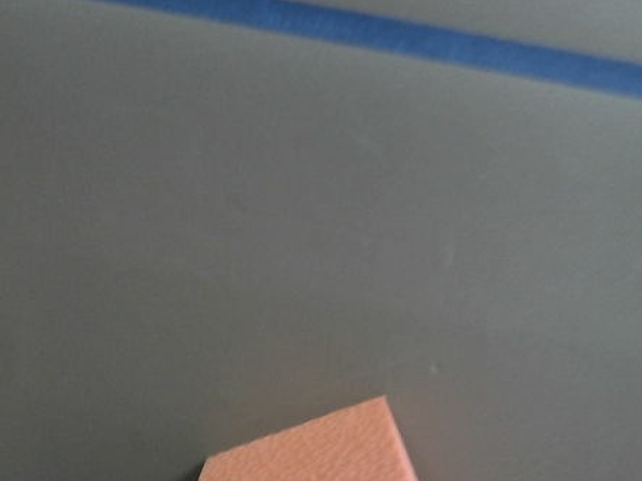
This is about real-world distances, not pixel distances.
- Please compute the straight-line distance between pixel (571, 473) and pixel (634, 452).
- 20 millimeters.
- How far does the camera sit from pixel (429, 429)?
- 211 millimeters.
- Need depth of pixel (213, 78) from the camera.
- 201 millimeters.
- How much distance separates the camera from pixel (3, 458)?
- 208 millimeters.
- What depth does the camera see pixel (492, 278) at?
- 208 millimeters.
- What's the depth of pixel (218, 84) in this frame?
- 201 millimeters.
